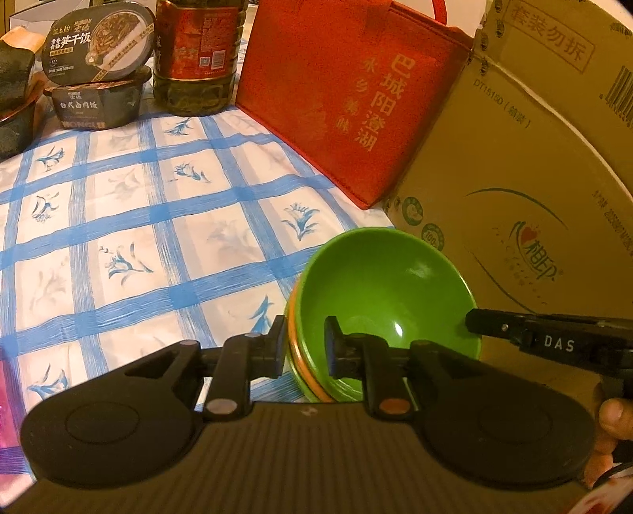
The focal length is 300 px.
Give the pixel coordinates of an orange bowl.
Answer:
(294,348)

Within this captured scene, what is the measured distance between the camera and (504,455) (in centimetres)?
3.7

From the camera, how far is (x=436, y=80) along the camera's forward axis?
267 mm

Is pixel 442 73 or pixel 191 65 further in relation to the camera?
pixel 191 65

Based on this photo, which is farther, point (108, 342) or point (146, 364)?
point (108, 342)

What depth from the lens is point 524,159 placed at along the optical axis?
226mm

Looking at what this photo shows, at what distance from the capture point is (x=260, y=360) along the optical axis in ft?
0.308

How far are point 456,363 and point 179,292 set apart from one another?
0.266m

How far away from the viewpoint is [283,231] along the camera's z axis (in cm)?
36.0

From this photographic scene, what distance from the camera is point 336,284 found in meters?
0.220

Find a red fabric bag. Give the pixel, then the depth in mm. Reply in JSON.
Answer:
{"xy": [336, 110], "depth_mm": 370}

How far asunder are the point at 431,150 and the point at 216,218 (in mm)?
281

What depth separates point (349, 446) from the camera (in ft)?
0.158

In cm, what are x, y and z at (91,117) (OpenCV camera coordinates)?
(-35.5, -21.7, 34.7)

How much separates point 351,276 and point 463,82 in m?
0.256

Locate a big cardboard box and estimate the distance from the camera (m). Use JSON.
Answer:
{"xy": [514, 206], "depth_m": 0.250}

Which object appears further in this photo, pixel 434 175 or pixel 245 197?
pixel 245 197

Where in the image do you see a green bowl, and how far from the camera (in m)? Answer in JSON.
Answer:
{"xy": [383, 300], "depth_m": 0.236}

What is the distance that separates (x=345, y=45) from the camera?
0.303 meters

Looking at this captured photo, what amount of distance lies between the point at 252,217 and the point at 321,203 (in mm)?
99

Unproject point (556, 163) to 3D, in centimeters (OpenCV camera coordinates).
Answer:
(23.1, -8.2, 19.4)
